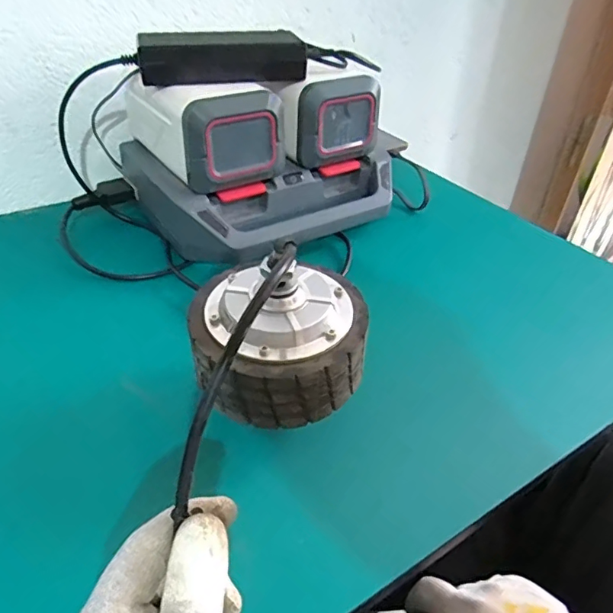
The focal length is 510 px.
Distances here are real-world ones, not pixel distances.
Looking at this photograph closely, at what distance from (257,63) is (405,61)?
0.449 metres

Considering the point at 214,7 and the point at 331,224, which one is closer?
the point at 331,224

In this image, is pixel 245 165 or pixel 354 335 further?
pixel 245 165

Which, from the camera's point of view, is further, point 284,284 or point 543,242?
point 543,242

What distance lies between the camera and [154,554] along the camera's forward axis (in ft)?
0.729

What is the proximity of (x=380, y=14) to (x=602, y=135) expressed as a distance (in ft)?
1.723

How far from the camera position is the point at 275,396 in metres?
0.323

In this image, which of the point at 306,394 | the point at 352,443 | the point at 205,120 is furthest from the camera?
the point at 352,443

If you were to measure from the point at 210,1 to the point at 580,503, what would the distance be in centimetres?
71.4

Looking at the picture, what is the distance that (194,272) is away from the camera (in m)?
0.559

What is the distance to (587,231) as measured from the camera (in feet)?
3.982

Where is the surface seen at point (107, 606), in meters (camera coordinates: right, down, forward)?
(-0.082, 0.123, 0.208)

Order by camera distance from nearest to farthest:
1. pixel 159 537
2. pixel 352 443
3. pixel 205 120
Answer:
1. pixel 159 537
2. pixel 205 120
3. pixel 352 443

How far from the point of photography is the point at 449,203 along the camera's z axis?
686mm

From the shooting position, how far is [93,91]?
0.621 m

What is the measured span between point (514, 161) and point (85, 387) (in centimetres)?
101.1

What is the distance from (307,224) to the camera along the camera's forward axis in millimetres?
569

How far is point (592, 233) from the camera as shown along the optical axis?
4.124 feet

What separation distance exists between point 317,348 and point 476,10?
832 mm

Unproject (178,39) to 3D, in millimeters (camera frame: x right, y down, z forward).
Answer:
(-135, -280, 531)

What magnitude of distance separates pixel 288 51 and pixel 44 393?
466mm

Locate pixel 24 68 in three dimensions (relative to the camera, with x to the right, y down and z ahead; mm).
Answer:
(-318, -269, 571)

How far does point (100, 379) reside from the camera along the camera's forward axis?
0.618 meters
